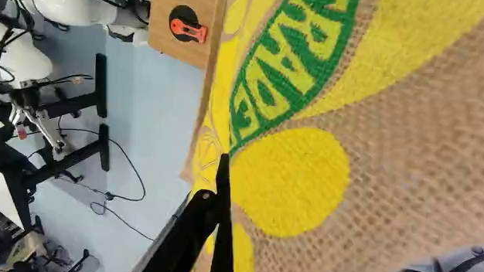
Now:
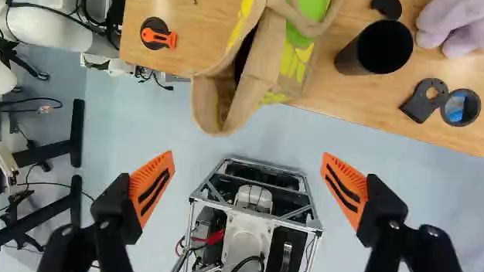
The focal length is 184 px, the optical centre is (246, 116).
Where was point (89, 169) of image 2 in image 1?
[114, 120]
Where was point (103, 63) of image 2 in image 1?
[127, 35]
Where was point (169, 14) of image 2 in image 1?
[200, 3]
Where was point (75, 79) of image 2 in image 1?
[95, 33]
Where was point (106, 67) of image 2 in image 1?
[131, 40]
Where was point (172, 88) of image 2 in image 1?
hidden
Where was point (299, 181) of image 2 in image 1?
hidden
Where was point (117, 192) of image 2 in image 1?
on the gripper
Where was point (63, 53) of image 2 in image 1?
hidden
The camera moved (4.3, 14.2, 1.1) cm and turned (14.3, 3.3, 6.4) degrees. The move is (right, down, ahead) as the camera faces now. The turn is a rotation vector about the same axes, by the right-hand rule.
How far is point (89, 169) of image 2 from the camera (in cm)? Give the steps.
In image 1: (114, 120)
Lens distortion: small
Without the rotation = (114, 120) rotated by (-14.3, -3.3, -6.4) degrees = (94, 186)
Parallax in y = 186 - 169 = 17 px
Pixels from centre = 186 - 116 = 70 px
Depth = (focal length * move down - pixels from centre * move ahead) / parallax = (184 * 14.2 - 70 * 1.1) / 17 = (2612.8 - 77) / 17 = 2535.8 / 17 = 149.2 cm
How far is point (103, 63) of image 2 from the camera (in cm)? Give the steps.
In image 1: (127, 35)
Lens distortion: small
Without the rotation = (127, 35) rotated by (-14.3, -3.3, -6.4) degrees = (114, 97)
Parallax in y = 97 - 63 = 34 px
Pixels from centre = 97 - 116 = -19 px
Depth = (focal length * move down - pixels from centre * move ahead) / parallax = (184 * 14.2 - (-19) * 1.1) / 34 = (2612.8 - (-20.9)) / 34 = 2633.7 / 34 = 77.5 cm
